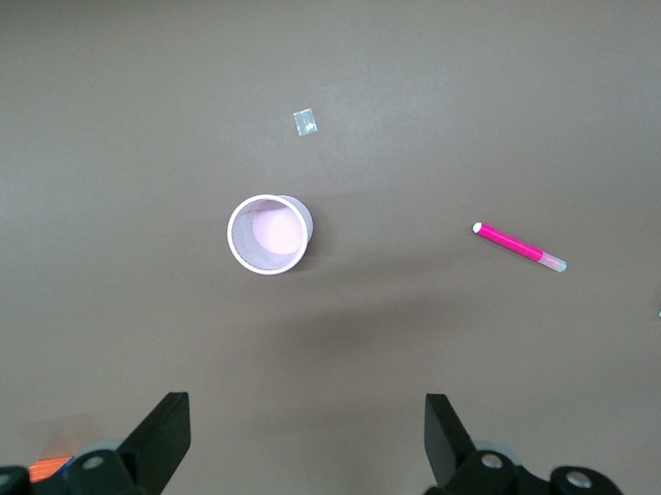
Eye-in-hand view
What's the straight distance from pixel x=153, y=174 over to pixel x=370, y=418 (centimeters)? They're about 46.0 centimeters apart.
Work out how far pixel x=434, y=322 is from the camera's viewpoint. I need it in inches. Roughly 21.8 inches from the viewpoint.
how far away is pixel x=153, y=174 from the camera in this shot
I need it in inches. The depth is 21.2 inches.
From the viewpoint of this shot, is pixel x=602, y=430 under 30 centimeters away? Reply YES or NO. NO
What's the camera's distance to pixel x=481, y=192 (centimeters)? 51.9 centimeters or so.
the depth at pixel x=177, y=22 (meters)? That's 0.502 meters.
